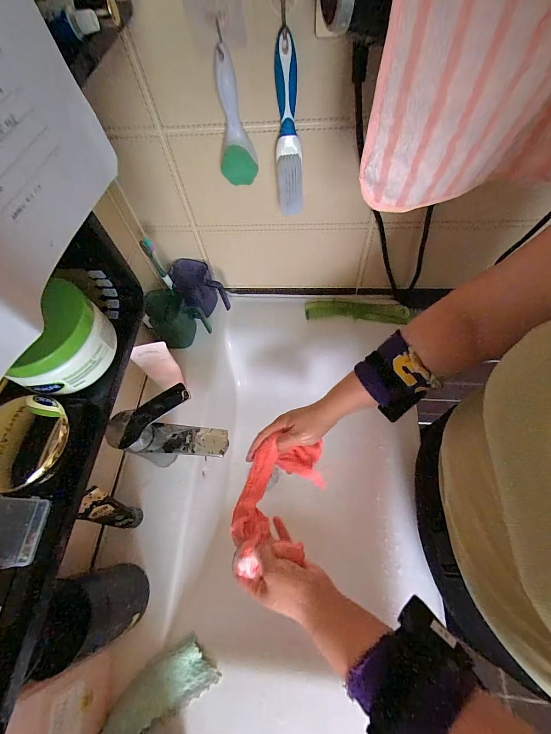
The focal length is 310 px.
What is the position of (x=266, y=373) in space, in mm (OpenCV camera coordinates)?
(-20, 15, 679)

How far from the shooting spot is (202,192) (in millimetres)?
497

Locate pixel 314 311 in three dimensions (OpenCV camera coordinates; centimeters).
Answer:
(8.3, -11.7, 66.0)

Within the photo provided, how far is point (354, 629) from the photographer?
309 mm

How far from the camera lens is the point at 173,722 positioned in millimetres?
388

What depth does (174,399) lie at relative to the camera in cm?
41.6

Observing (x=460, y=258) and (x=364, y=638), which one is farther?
(x=460, y=258)

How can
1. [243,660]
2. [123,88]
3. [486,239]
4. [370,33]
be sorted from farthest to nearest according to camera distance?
[486,239]
[243,660]
[123,88]
[370,33]

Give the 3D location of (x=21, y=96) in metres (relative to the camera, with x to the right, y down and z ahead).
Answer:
(-0.128, -0.136, 0.157)

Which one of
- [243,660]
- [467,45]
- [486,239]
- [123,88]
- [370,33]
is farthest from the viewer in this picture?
[486,239]

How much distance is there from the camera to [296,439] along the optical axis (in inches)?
18.21

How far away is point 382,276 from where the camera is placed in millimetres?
607

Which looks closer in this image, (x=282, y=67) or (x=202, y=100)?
(x=282, y=67)

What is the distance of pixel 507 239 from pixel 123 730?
0.852 metres

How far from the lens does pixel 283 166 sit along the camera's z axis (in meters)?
0.413

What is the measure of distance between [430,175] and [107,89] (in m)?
0.402

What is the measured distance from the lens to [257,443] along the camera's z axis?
497 mm

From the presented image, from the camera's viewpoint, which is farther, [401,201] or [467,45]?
[401,201]

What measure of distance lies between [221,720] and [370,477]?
1.364 feet

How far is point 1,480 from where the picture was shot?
0.780ft

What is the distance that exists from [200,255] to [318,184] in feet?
0.836

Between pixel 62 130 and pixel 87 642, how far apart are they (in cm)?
48.0

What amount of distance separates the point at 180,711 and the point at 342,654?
0.860ft
